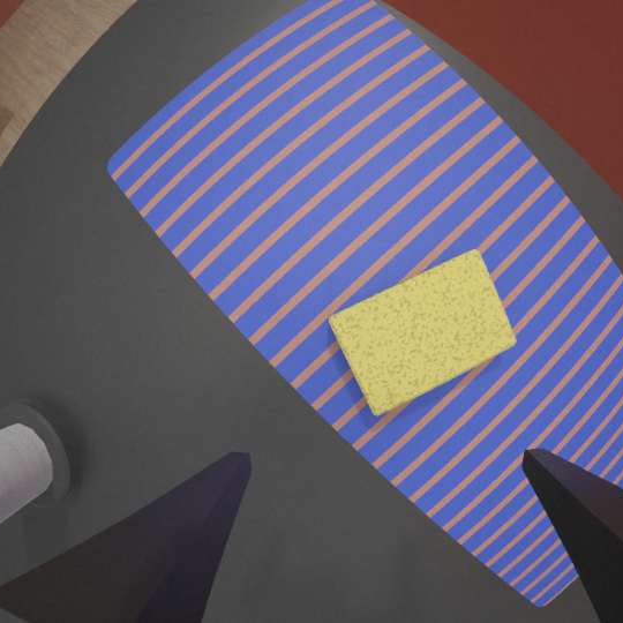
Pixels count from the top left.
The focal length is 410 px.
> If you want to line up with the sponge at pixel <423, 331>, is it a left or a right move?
Right
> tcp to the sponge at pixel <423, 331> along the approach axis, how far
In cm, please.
Roughly 13.7 centimeters
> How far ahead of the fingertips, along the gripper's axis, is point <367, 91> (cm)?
Roughly 18.5 centimeters
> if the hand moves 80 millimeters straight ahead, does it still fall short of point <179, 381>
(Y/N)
Y
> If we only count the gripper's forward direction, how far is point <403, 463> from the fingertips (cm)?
Roughly 14.9 centimeters
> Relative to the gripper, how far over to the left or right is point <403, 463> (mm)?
Right by 23 millimeters
